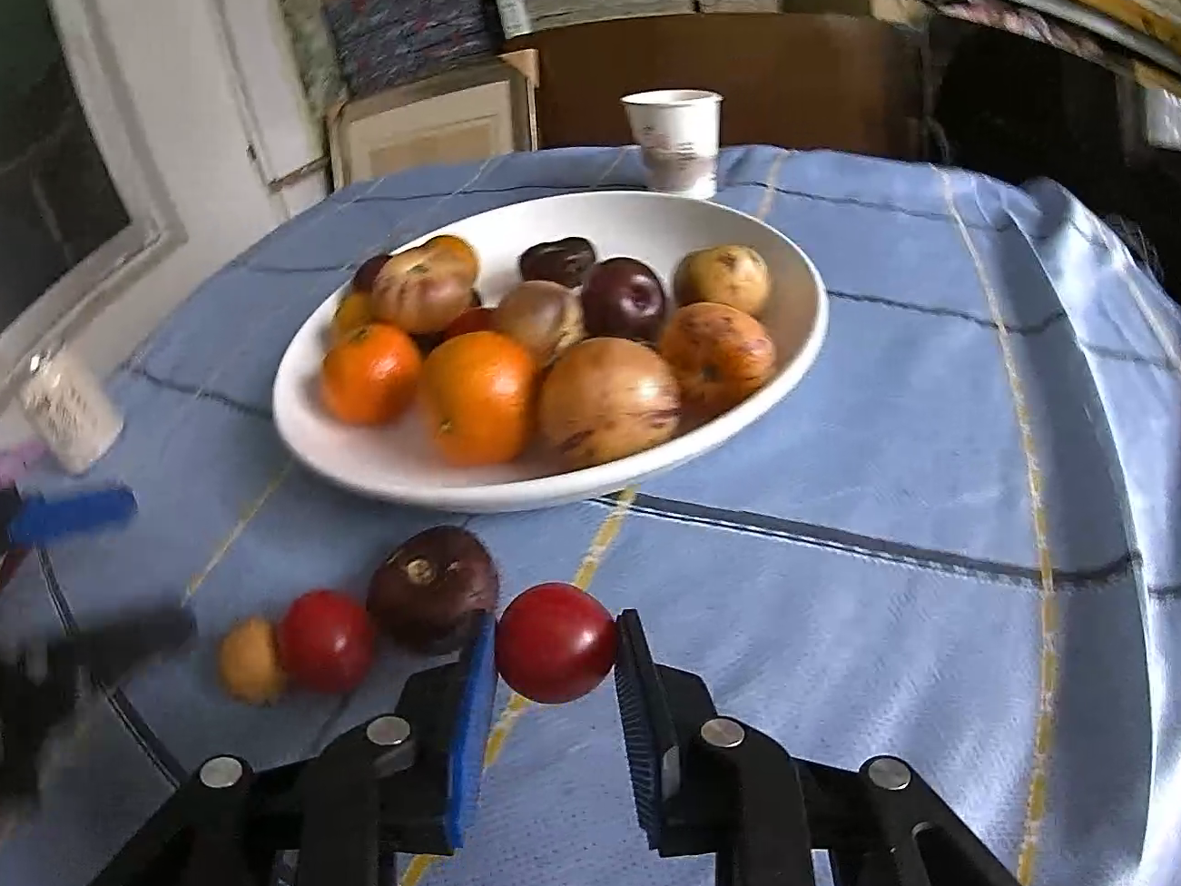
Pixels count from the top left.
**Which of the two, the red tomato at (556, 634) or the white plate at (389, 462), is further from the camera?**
white plate

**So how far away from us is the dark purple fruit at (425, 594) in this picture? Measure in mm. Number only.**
160

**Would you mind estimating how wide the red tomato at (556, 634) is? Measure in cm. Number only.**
2.6

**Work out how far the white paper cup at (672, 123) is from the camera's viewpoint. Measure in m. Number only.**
0.333

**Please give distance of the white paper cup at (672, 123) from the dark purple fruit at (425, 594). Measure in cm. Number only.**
36.0

